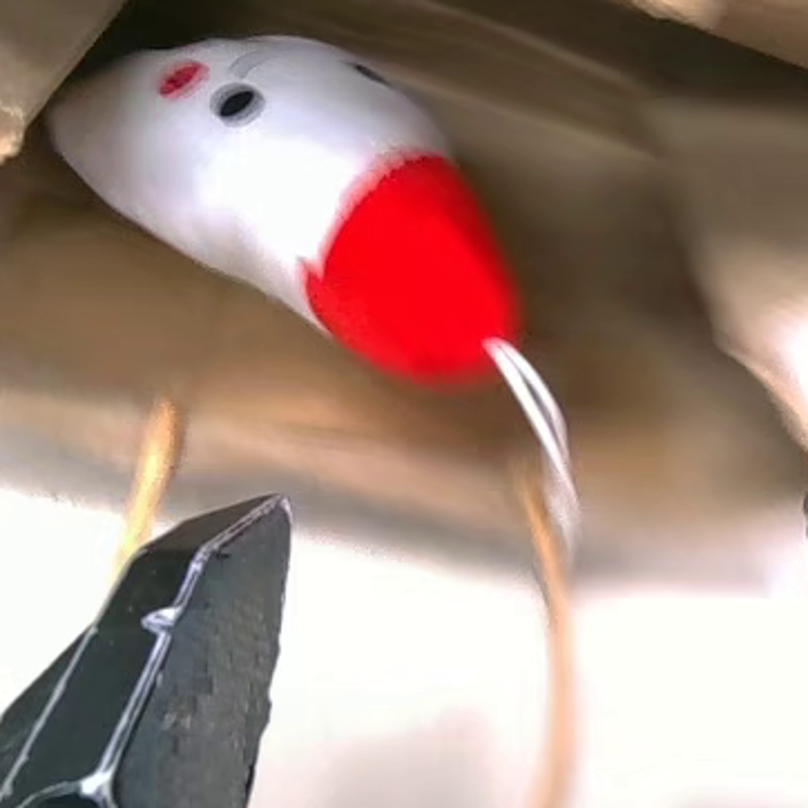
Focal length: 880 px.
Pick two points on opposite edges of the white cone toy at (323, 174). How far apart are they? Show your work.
Actual span: about 4.6 cm
Endpoints: (256, 289), (380, 79)
Span in pixels = sqrt((380 - 256)^2 + (289 - 79)^2) = 244 px
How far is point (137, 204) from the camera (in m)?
0.164
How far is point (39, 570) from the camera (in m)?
0.152
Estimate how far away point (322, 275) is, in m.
0.149
